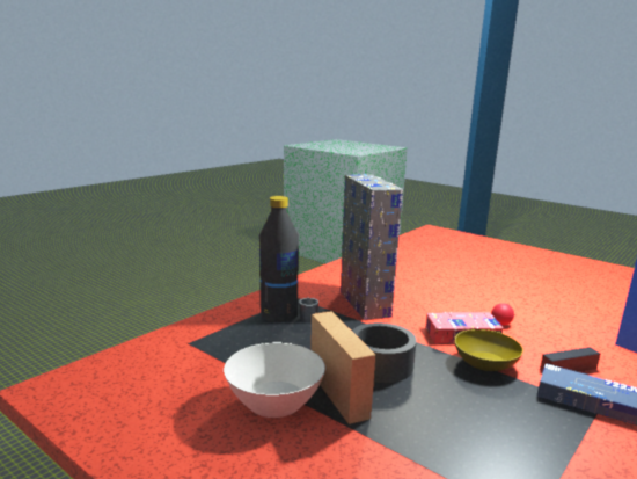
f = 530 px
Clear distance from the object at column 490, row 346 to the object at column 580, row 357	2.9 centimeters
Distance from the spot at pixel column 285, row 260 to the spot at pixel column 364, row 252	13.8 centimeters
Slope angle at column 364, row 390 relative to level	90°
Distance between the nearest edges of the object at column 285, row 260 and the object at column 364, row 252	10.7 centimeters
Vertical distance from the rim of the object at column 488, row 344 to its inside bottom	2.9 centimeters
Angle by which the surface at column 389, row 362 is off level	90°
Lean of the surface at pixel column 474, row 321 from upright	89°
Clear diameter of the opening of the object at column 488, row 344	9.8 centimeters
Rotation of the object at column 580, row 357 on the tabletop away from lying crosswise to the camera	17°
